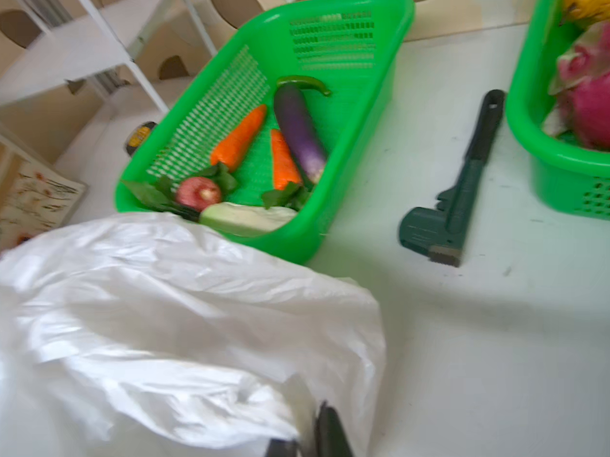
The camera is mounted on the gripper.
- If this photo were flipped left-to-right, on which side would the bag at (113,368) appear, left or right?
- right
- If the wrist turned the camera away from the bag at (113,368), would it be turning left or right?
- right
